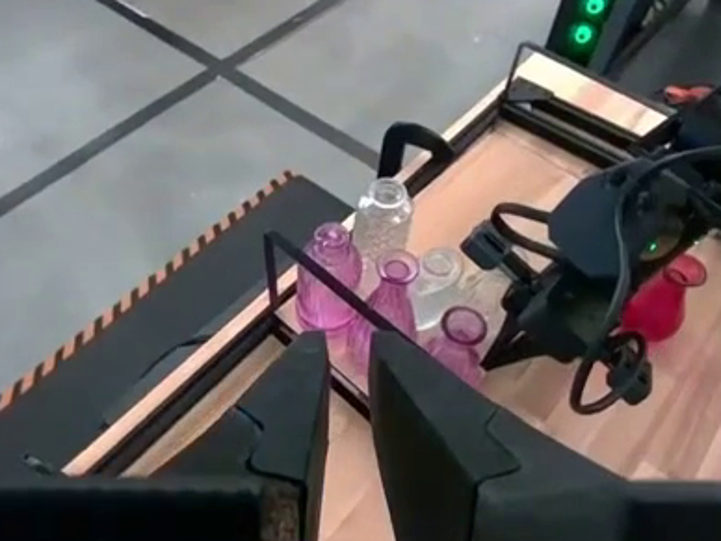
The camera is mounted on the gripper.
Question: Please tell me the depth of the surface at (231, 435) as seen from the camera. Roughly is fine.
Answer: Close to 7cm.

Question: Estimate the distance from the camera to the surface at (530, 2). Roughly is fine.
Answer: That's 278cm.

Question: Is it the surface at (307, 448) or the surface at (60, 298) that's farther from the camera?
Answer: The surface at (60, 298) lies farther out.

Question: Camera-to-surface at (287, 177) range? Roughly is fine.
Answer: Close to 195cm.

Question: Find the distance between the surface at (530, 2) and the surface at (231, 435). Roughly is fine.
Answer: About 308cm apart.

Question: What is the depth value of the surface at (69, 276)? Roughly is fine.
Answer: Approximately 167cm.

